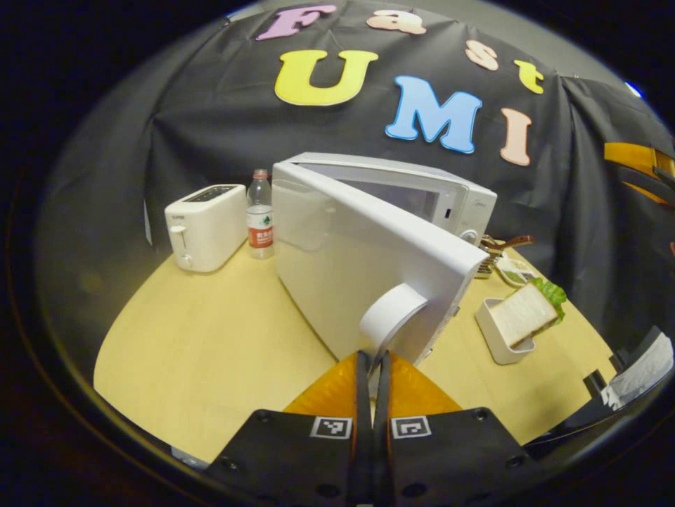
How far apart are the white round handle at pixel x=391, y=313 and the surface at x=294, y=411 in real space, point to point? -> Around 7.7 cm.
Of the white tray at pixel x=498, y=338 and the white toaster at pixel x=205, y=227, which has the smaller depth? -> Going with the white tray.
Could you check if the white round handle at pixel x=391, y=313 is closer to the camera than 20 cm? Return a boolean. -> true
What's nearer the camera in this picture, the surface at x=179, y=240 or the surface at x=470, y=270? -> The surface at x=470, y=270 is closer to the camera.
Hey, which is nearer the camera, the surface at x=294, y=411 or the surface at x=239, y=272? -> The surface at x=294, y=411 is closest.
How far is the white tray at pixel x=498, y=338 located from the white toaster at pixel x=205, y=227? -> About 61.4 cm apart.
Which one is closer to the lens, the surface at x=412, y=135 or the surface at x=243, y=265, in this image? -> Closer: the surface at x=243, y=265
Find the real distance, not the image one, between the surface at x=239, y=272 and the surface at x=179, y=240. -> 16.8 cm
